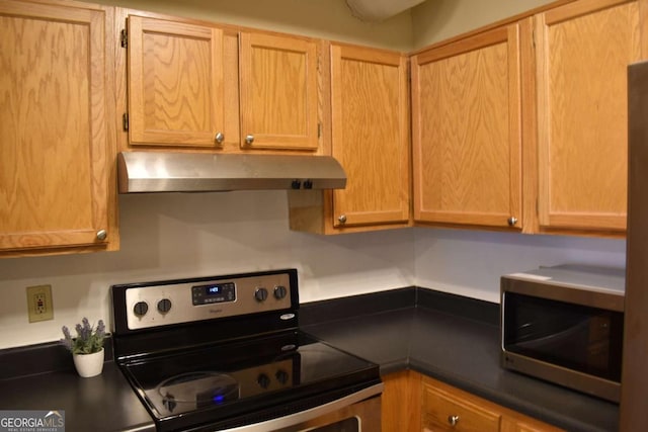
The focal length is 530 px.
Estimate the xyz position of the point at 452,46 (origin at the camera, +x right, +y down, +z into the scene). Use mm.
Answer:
(506, -673, 2076)

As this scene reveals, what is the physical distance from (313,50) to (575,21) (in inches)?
35.3

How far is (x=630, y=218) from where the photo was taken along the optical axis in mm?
1119

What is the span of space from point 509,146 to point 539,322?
620 millimetres

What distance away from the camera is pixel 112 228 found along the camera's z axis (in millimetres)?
1649

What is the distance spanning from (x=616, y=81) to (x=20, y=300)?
2028 mm

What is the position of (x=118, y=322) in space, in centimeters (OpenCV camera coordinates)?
(-73, 38, 187)

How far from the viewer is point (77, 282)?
1.88 m

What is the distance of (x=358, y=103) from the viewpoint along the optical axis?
2109 millimetres

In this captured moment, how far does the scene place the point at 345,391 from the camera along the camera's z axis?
1708mm

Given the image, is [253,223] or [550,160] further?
[253,223]

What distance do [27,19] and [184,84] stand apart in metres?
0.47

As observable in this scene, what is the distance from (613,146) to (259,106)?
1.15 meters

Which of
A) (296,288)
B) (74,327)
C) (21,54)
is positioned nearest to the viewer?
(21,54)

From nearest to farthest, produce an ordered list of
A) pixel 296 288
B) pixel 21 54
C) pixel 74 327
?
pixel 21 54 → pixel 74 327 → pixel 296 288

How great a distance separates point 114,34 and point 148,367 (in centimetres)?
111

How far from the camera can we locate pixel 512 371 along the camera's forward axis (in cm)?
175

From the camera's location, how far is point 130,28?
166 cm

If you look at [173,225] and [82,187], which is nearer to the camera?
[82,187]

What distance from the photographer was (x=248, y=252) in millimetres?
2219

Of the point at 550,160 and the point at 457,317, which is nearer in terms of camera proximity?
the point at 550,160

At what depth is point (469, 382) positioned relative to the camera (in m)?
1.69

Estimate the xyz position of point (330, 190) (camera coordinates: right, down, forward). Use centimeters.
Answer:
(3, -10, 206)
